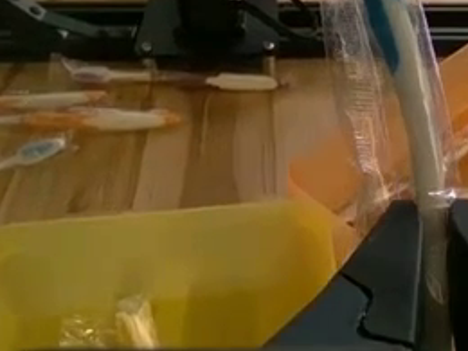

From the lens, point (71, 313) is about 38 cm away.
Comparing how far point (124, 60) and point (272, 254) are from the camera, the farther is point (124, 60).
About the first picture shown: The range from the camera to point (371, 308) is 6 cm.
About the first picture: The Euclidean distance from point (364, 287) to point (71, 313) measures 33 cm.
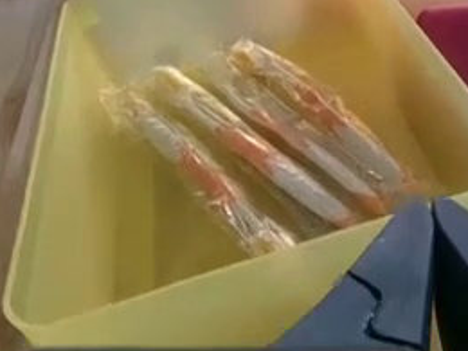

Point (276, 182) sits 31 cm from the camera.
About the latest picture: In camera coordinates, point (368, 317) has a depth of 6 cm.
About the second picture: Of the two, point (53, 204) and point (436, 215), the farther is point (53, 204).
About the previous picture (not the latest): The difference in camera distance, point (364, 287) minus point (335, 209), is -32 cm.
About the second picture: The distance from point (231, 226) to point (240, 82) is 12 cm.
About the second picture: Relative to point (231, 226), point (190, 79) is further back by 10 cm.
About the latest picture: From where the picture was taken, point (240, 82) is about 38 cm away.
